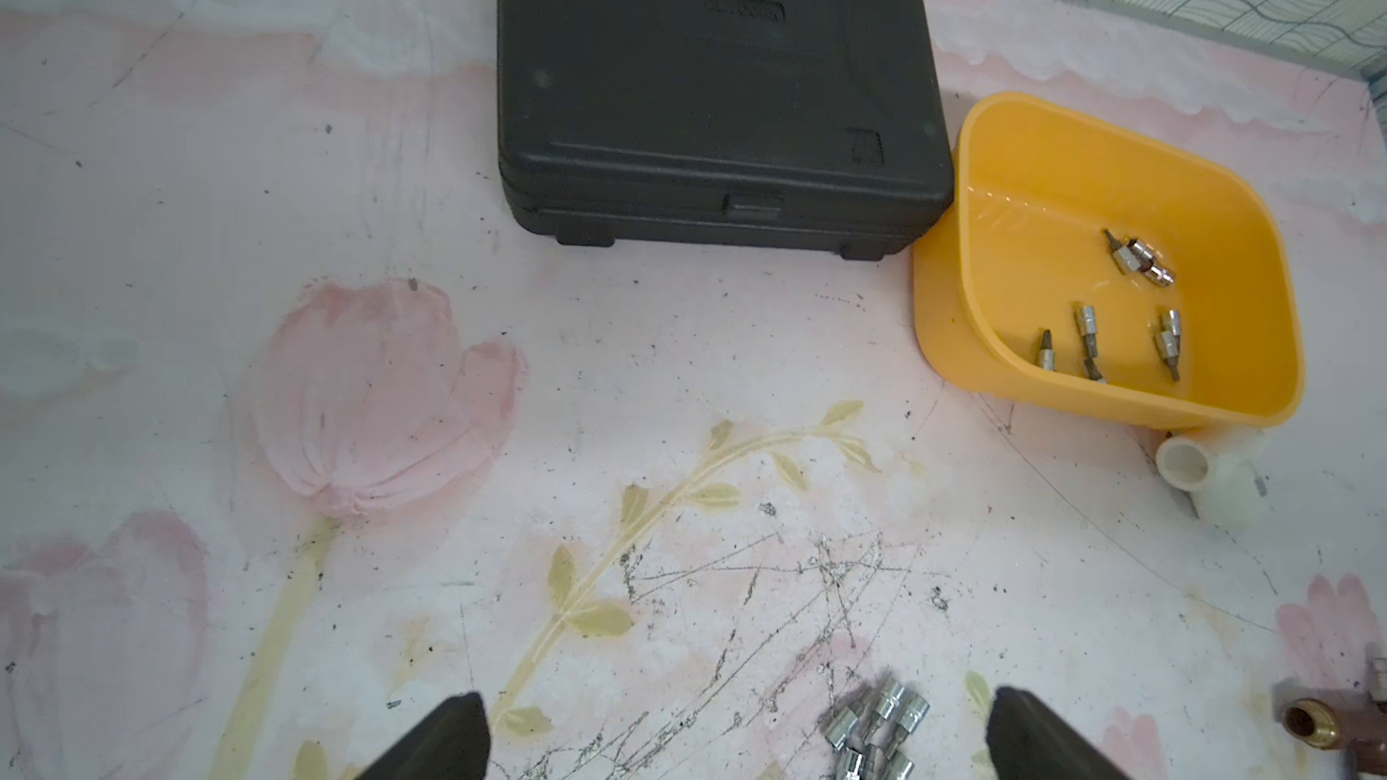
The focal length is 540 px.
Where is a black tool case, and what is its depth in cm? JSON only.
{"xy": [718, 93], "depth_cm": 25.4}
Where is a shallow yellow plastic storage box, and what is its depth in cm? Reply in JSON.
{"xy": [1058, 177], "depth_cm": 35.6}
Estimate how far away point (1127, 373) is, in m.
0.369
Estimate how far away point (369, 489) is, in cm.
23.8
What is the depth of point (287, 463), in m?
0.232
